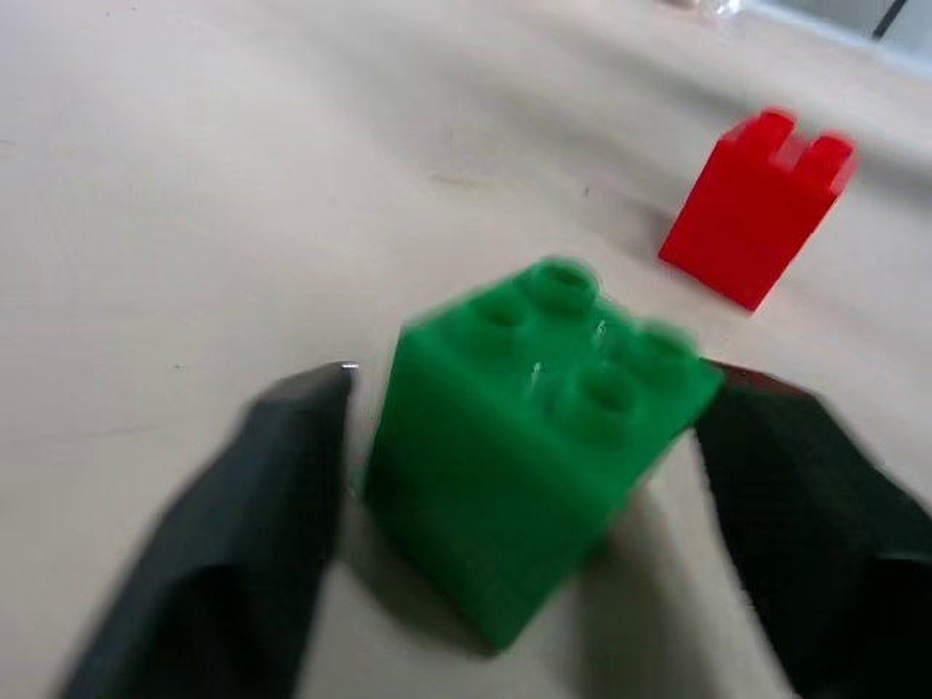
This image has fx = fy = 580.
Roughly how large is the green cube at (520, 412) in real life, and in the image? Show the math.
True size ≈ 5.0 cm
Opposite edges: (401, 550), (614, 306)
Apparent size = √((614 − 401)² + (550 − 306)²) = 324 px
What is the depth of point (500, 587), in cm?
7.8
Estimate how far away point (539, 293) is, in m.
0.084
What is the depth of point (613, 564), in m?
0.096
